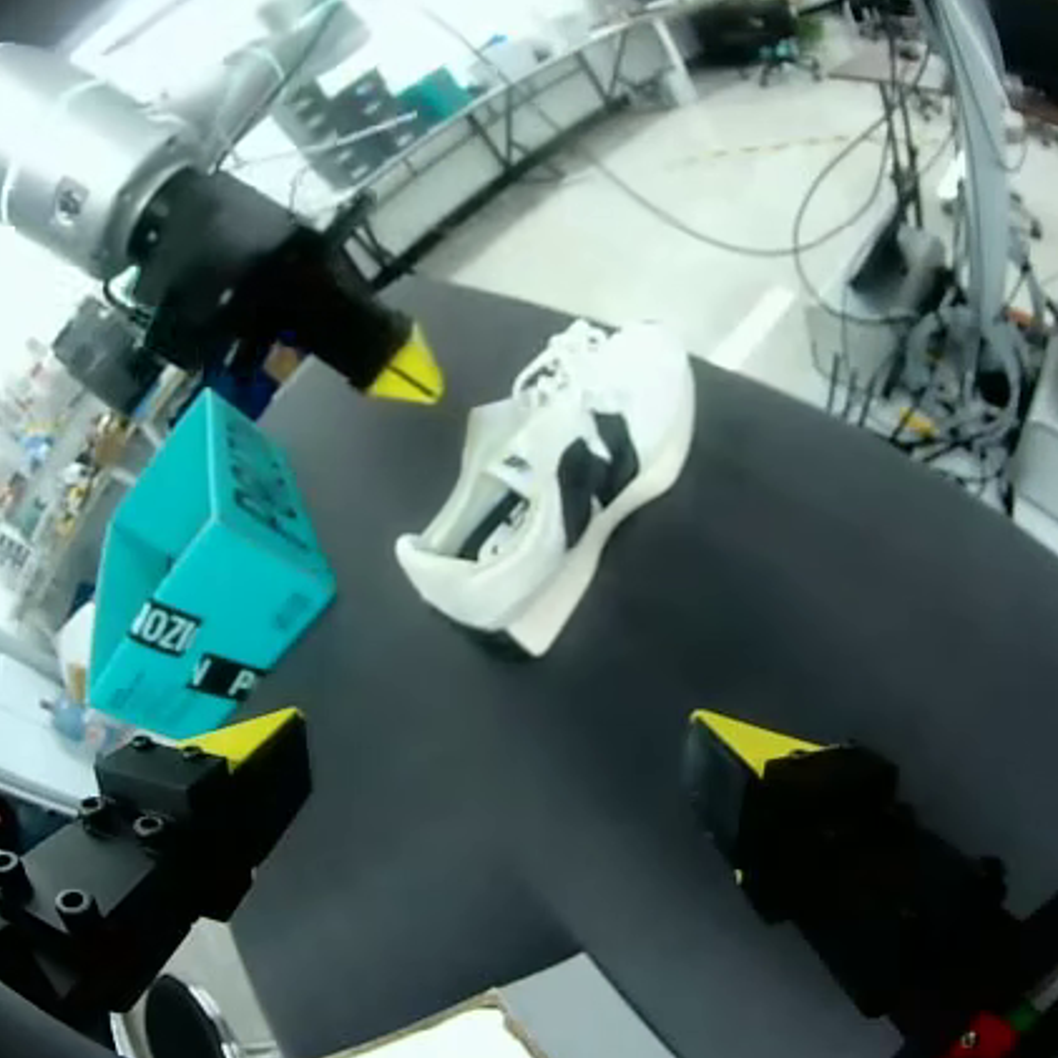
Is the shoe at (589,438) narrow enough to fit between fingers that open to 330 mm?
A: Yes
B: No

A

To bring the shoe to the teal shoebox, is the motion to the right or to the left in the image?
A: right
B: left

B

